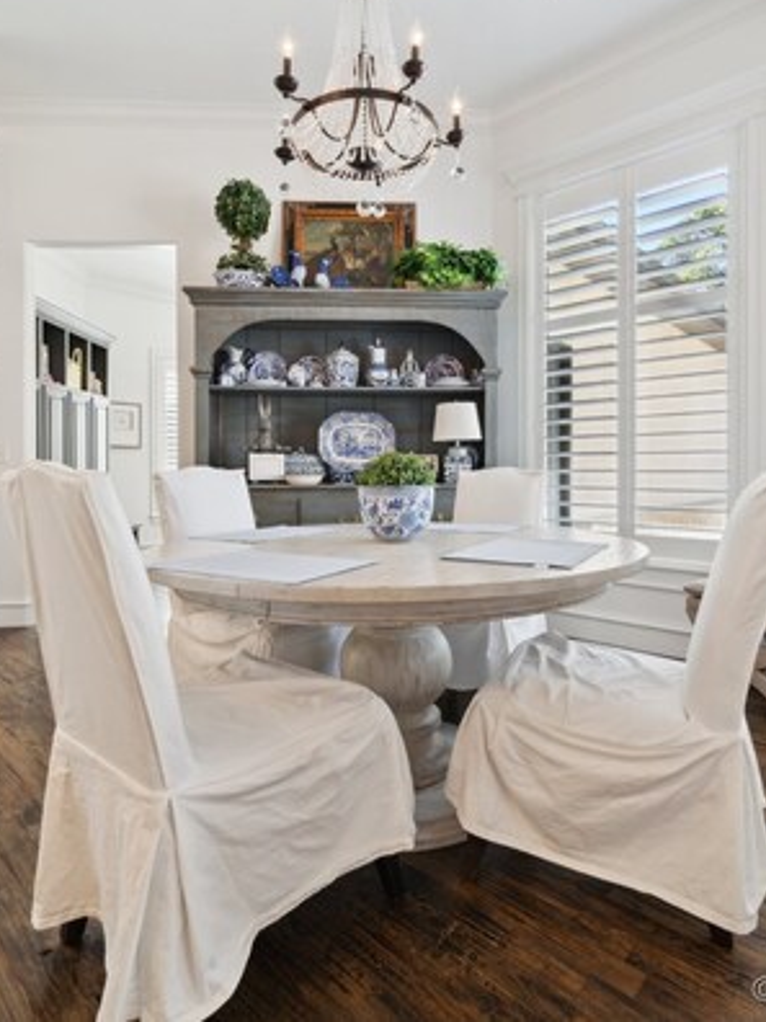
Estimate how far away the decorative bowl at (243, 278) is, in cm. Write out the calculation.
Endpoints: (213, 276), (267, 279)
Actual size ≈ 28.4 cm
Size in the image = √((267 - 213)² + (279 - 276)²) = 54 px
Focal length ≈ 720 px
Depth = focal length · actual size / size in the image = 720 · 28.4 / 54 = 378.7 cm
